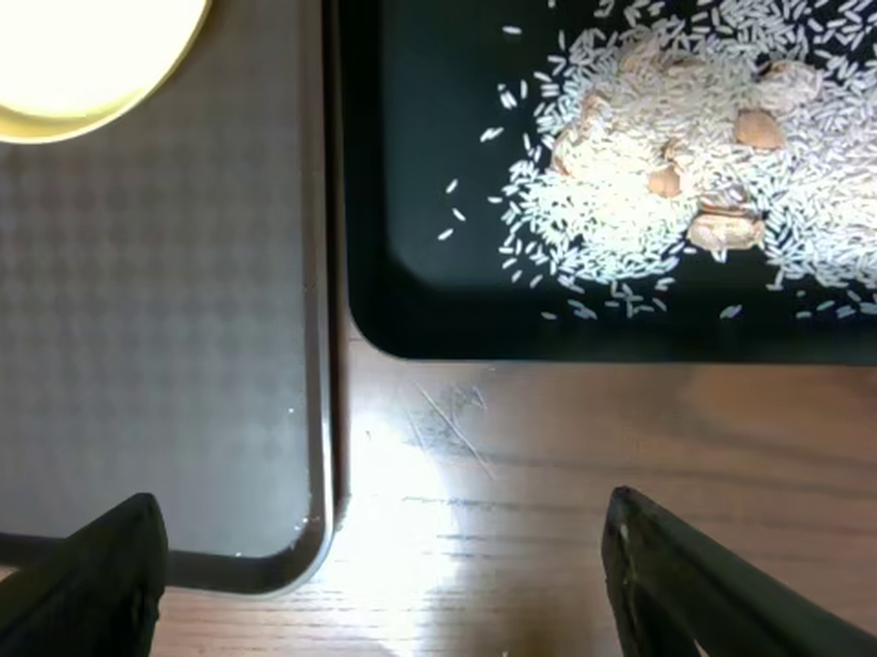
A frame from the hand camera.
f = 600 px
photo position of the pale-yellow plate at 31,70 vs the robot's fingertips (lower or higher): Higher
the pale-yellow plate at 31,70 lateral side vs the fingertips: Left
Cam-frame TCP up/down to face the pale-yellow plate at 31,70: Up
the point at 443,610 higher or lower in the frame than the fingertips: Lower
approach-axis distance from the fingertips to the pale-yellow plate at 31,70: 22.5 cm
